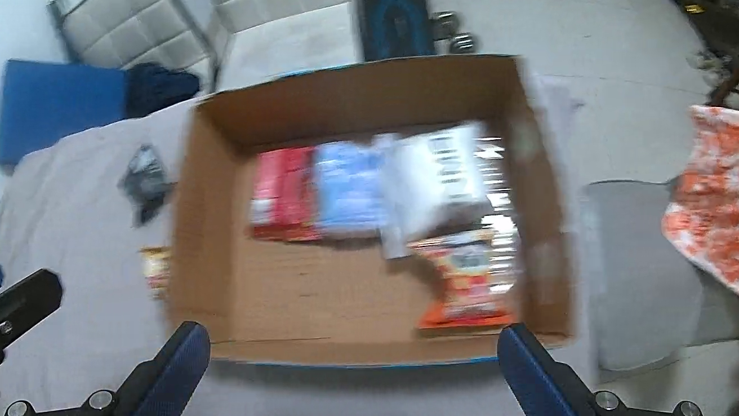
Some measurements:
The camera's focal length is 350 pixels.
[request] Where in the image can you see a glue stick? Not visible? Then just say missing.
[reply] missing
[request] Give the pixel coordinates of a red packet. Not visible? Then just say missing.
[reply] x=282, y=195
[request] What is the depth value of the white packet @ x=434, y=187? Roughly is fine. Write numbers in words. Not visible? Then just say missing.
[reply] Two hundred ninety-five millimetres
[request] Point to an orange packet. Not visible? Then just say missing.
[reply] x=468, y=288
